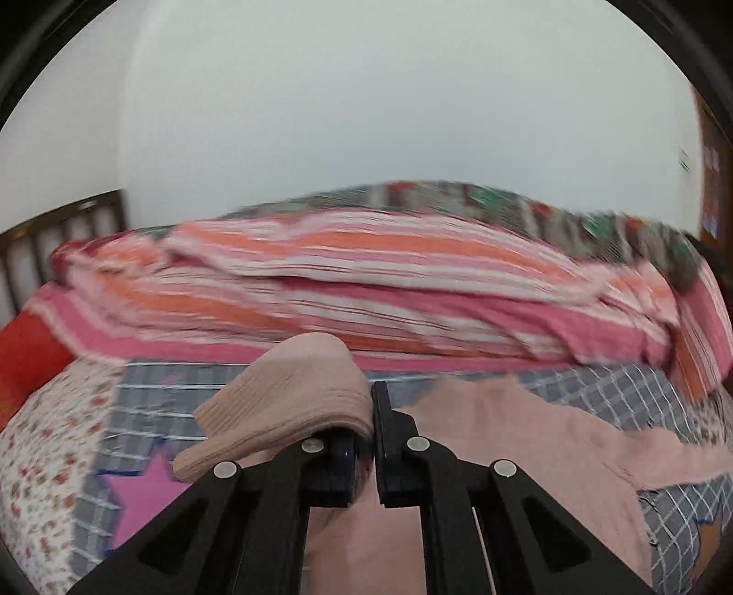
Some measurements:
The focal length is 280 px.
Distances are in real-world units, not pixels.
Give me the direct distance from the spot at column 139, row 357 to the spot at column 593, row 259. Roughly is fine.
~88 centimetres
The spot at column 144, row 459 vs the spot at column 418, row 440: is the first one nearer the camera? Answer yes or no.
no
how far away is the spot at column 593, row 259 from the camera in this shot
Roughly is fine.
~44 centimetres
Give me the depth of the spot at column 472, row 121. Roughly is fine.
~46 centimetres
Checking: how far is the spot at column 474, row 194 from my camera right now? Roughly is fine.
~48 centimetres
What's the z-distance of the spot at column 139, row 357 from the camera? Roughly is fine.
~35 centimetres
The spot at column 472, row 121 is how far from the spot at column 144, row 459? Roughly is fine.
~81 centimetres
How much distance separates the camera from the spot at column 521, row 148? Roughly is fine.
~47 centimetres
